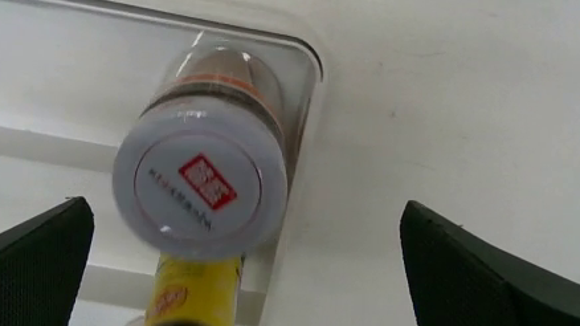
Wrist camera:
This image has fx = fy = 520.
**From the fingertips, how far forward (along the gripper axis) is the white divided tray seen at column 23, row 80? No need to be exact. Don't use digits.**
Eleven centimetres

**Is the white divided tray right of the gripper or left of it?**
Left

